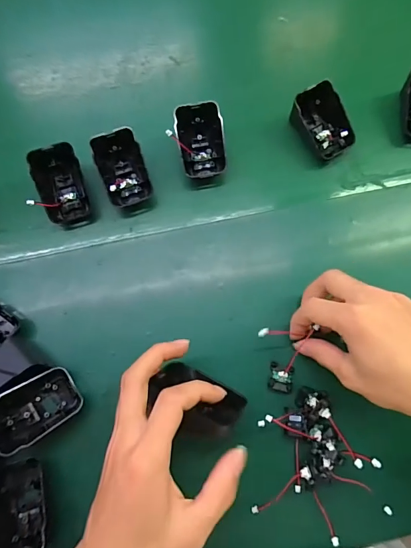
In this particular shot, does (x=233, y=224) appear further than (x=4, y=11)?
No

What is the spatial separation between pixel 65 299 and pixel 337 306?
0.24 meters

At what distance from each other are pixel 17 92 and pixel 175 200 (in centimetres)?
91.1

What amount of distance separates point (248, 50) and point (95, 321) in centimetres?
136.6

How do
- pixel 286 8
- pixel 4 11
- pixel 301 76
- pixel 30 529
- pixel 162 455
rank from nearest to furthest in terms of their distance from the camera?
pixel 162 455, pixel 30 529, pixel 4 11, pixel 286 8, pixel 301 76

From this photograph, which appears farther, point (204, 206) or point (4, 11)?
point (4, 11)

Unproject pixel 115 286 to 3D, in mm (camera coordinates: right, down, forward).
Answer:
(-85, 11, 356)

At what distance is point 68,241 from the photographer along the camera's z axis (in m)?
0.38

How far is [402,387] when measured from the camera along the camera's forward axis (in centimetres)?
24.7

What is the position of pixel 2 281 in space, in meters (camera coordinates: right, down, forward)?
(-0.189, 0.007, 0.355)

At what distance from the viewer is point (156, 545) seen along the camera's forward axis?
9.05 inches

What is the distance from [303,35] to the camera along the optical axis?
1315 millimetres

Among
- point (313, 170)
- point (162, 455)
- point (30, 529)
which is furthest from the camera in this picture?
point (313, 170)

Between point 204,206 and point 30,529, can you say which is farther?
point 204,206

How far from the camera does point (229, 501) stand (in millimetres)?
247

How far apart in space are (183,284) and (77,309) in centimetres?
10.0

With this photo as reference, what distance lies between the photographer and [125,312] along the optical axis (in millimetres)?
350

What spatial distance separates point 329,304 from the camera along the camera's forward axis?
278 millimetres

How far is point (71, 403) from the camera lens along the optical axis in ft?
1.10

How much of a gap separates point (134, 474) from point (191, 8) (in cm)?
144.5

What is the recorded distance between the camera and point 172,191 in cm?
39.4

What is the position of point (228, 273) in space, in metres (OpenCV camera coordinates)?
(0.022, 0.000, 0.359)

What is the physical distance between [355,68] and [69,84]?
1172mm
